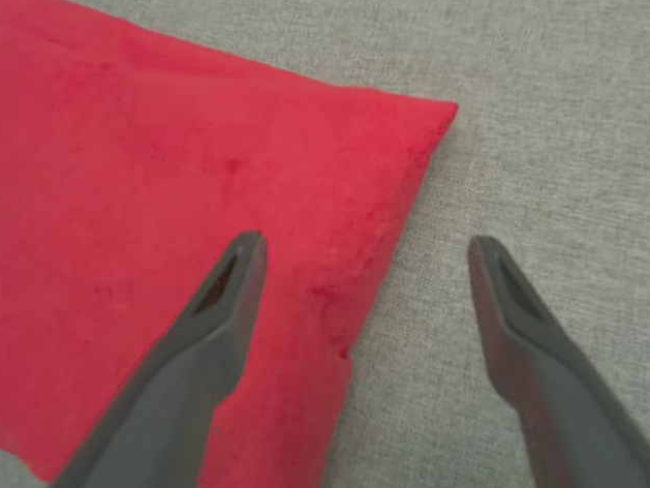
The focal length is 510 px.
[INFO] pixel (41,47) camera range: 8.0 in.
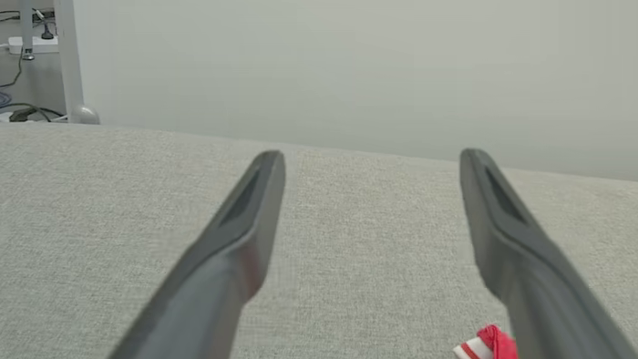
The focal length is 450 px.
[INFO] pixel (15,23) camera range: 67.2 in.
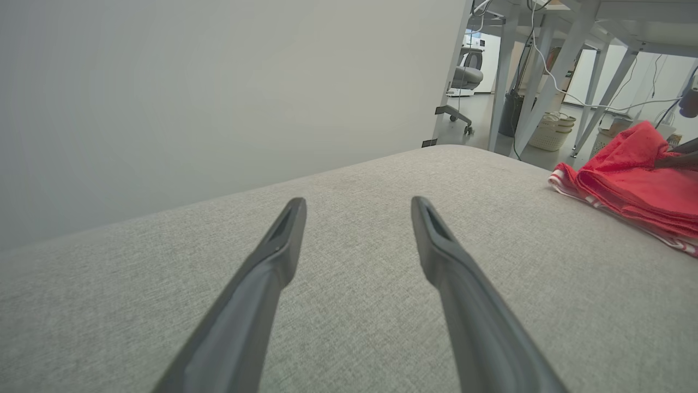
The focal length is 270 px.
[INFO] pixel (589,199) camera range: 12.6 in.
